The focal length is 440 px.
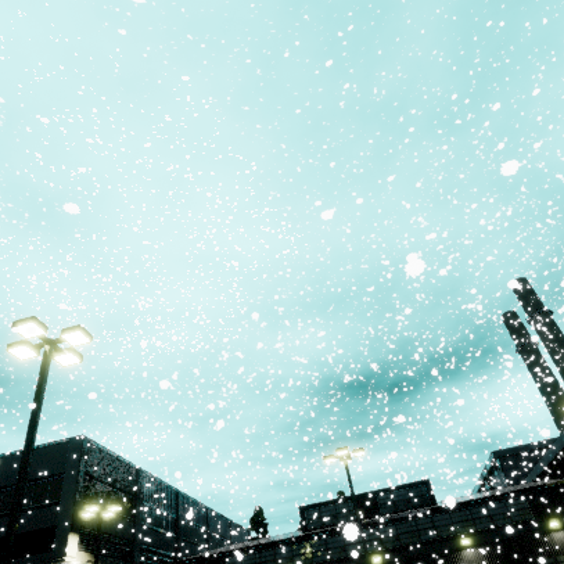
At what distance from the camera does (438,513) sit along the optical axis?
3060cm

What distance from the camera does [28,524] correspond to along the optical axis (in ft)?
89.5

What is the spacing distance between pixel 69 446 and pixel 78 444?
61 cm

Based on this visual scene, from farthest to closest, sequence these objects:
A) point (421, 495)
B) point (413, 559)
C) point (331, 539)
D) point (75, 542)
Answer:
point (421, 495)
point (331, 539)
point (413, 559)
point (75, 542)

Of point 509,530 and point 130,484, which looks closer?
point 509,530

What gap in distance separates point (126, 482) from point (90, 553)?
263 inches

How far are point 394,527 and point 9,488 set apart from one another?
1056 inches

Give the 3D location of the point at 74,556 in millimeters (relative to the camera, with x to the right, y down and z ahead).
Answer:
(-12609, 16755, 25918)

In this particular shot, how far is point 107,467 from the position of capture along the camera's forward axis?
106ft

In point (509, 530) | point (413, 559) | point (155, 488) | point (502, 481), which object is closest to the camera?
point (509, 530)

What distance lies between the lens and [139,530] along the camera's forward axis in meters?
33.6

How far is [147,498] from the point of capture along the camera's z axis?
36630 mm

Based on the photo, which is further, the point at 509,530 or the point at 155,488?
the point at 155,488

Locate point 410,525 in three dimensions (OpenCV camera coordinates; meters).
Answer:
(9.24, 17.60, 30.63)

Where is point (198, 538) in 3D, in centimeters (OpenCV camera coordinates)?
(-866, 2689, 4455)

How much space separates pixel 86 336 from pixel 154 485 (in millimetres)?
30469

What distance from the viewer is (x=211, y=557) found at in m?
32.1

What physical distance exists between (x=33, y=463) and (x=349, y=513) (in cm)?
2394

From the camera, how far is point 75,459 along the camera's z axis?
29133 millimetres

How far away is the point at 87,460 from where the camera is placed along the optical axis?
30.3m

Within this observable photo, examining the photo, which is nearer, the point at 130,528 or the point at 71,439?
the point at 71,439

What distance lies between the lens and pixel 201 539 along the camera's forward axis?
4511cm

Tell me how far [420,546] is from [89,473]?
2354cm
